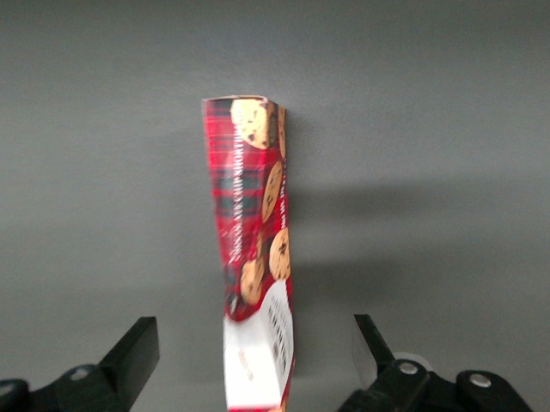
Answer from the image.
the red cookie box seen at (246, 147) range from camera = 7.9in
